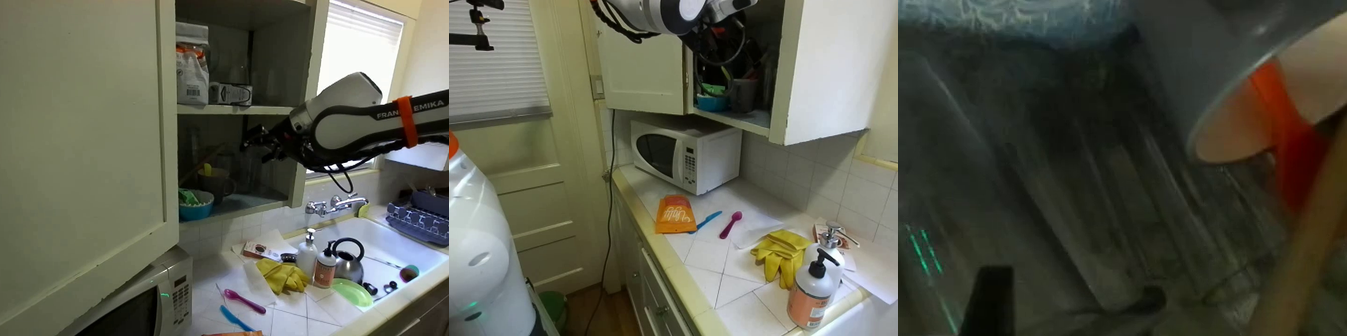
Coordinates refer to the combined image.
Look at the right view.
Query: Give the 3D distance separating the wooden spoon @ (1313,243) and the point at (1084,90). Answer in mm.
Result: 157 millimeters
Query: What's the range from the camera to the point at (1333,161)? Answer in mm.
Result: 287 millimeters
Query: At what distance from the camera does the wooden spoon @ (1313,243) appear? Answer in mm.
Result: 271 millimeters
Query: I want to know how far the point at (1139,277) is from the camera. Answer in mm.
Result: 313 millimeters
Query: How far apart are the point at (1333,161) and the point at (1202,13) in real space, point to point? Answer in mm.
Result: 88 millimeters
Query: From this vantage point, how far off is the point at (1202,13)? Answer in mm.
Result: 238 millimeters
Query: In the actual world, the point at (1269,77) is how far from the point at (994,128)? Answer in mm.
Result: 117 millimeters
